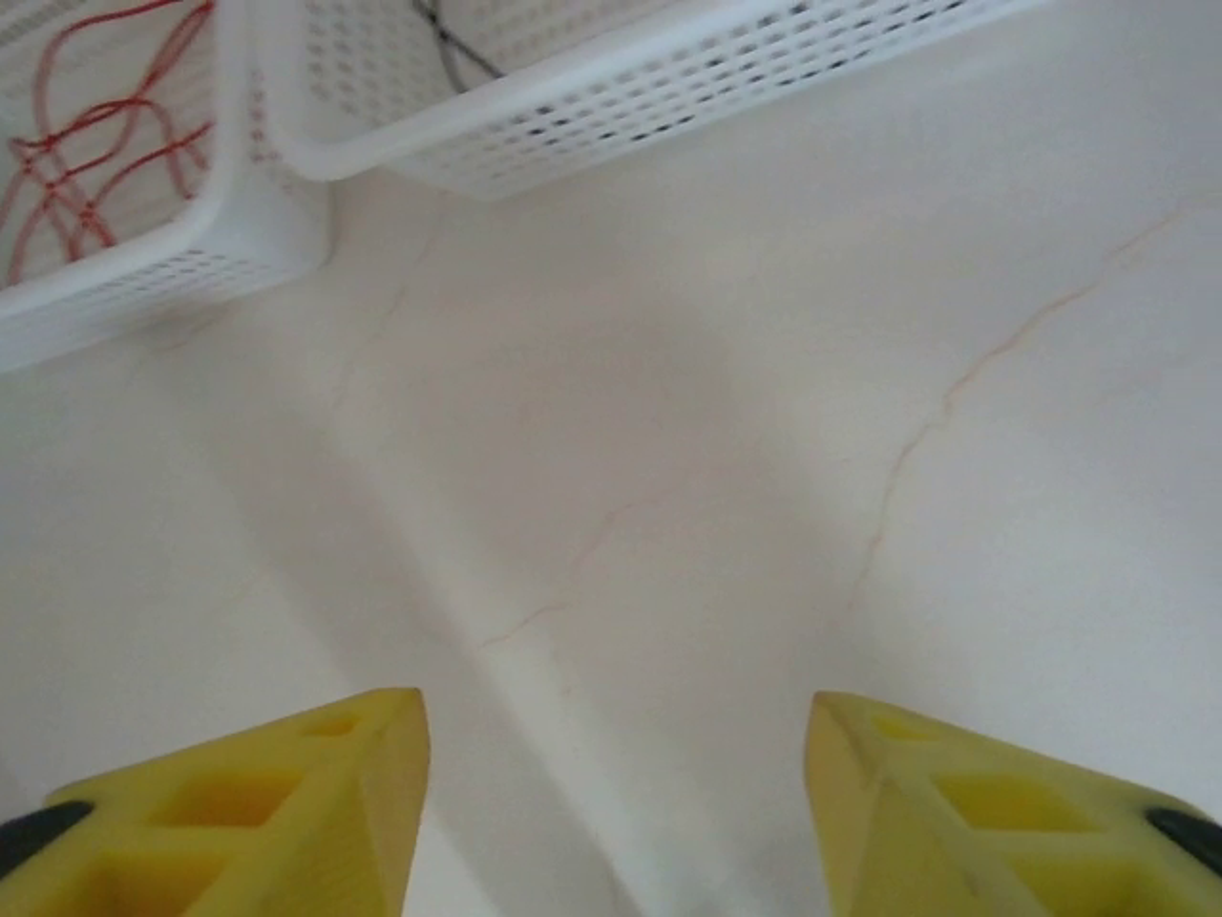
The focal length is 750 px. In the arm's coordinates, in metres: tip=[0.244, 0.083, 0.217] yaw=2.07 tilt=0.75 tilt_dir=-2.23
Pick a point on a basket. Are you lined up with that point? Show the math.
Basket: at (252, 228)
Going straight down, the gripper lands at: (807, 654)
Error right in the picture ~ -0.220 m
Error up in the picture ~ 0.181 m
Picture right, in the arm's axes = (cos(yaw), sin(yaw)) = (cos(2.07), sin(2.07)) = (-0.479, 0.878)
Picture up, in the arm's axes = (-sin(yaw), cos(yaw)) = (-0.878, -0.479)
Move = error right * picture right + error up * picture up = -0.220 * (-0.479, 0.878) + 0.181 * (-0.878, -0.479) = (-0.054, -0.280) m
Target = tip + move = (0.244, 0.083) + (-0.054, -0.280) = (0.190, -0.197) m
Length of the move = sqrt((-0.054)**2 + (-0.280)**2) = 0.285 m
Lined up (within 0.02 m)? 0.285 >= 0.02, so no
